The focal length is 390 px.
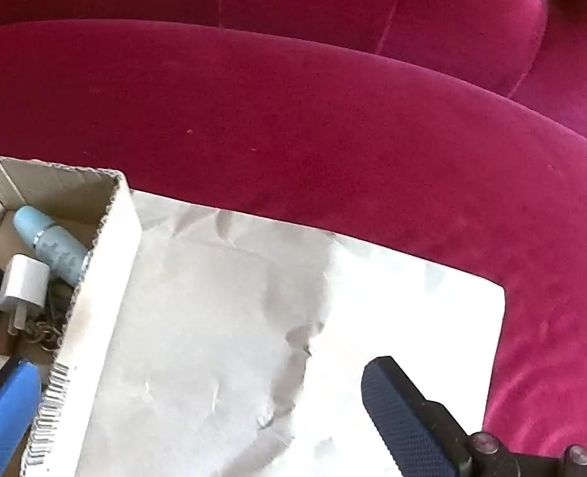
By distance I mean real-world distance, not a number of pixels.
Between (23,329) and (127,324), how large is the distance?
0.219 ft

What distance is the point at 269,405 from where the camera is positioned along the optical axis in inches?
8.63

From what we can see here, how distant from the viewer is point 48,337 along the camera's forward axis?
19.4cm

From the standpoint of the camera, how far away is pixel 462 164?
32.8 centimetres

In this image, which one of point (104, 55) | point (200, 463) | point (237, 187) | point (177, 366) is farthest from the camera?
point (104, 55)

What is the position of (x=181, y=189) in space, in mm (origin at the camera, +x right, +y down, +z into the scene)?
(-79, -35, 270)

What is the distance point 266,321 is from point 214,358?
0.040 meters

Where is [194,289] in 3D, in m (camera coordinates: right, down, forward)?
(-0.063, 0.033, 0.242)

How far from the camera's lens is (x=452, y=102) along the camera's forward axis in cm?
36.6

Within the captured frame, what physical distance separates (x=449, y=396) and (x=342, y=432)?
0.080 m

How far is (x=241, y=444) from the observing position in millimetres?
206

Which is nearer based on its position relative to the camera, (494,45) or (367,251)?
(367,251)

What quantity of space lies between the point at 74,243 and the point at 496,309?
0.992 ft

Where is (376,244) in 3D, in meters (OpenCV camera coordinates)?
(0.060, 0.004, 0.274)

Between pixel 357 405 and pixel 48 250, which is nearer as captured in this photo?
pixel 48 250

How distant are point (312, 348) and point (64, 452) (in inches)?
6.20

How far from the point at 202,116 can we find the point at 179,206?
0.090m

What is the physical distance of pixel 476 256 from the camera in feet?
0.945

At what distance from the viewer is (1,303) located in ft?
0.595

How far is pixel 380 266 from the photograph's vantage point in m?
0.261

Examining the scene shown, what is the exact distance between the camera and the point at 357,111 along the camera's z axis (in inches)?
13.14

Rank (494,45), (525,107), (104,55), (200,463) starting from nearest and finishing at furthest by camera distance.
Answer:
(200,463), (104,55), (494,45), (525,107)

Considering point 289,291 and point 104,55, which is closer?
point 289,291
